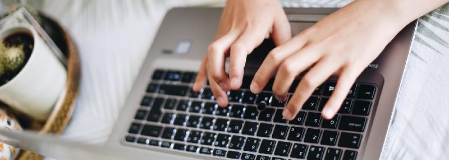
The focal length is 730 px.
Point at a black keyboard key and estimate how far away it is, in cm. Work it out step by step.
Position in the image: (173, 90)
Edges: (159, 89), (189, 89)
Apparent size = 189 − 159 = 30 px
Real size ≈ 4.2 cm
Distance from the camera = focal length × real size ÷ apparent size = 730 × 4.2 ÷ 30 = 102.2 cm
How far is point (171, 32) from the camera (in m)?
1.073
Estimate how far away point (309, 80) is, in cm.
84.4
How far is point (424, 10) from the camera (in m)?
0.882
